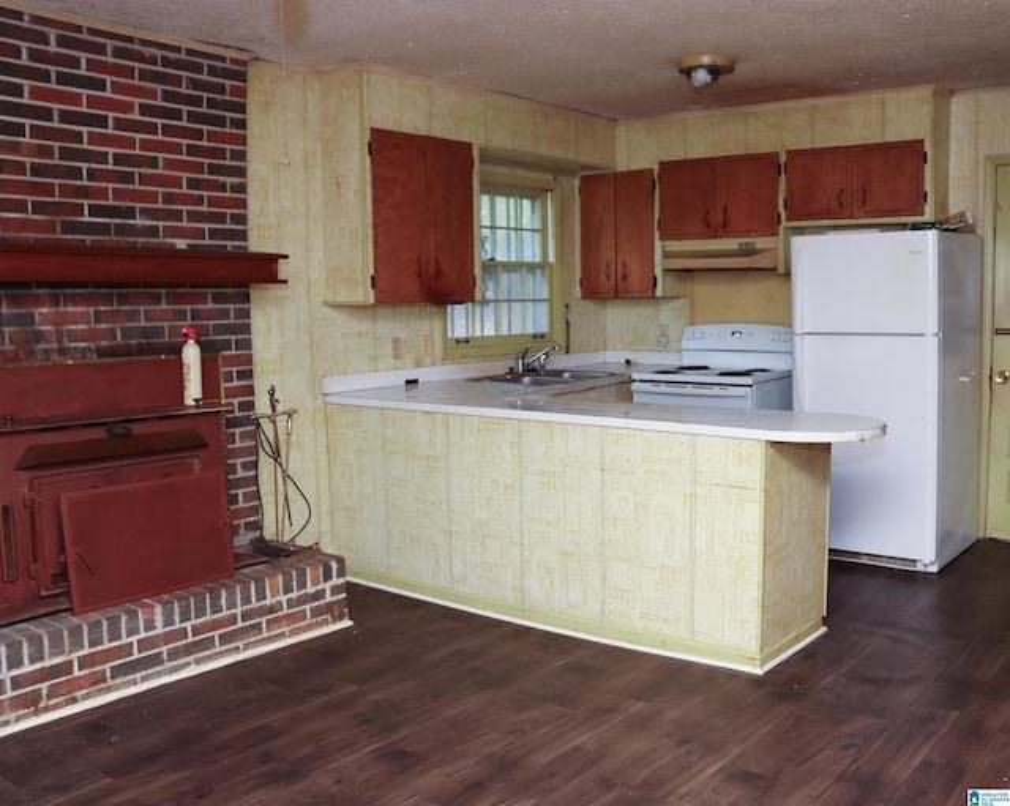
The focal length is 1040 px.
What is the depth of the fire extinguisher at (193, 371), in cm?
417.6
